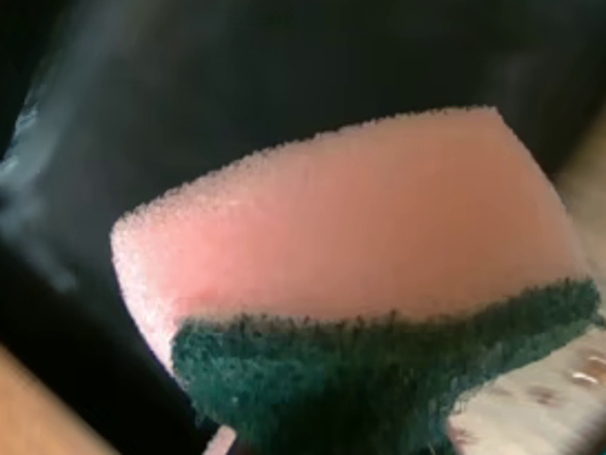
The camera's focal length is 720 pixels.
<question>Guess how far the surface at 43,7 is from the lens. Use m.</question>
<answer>0.268</answer>
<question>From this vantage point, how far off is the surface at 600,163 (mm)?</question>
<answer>209</answer>
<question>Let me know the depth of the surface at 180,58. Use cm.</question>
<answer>25.9</answer>
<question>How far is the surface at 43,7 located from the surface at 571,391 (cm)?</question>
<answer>23.0</answer>
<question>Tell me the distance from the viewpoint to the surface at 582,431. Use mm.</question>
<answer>233</answer>
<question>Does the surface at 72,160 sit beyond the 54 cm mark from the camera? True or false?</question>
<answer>false</answer>
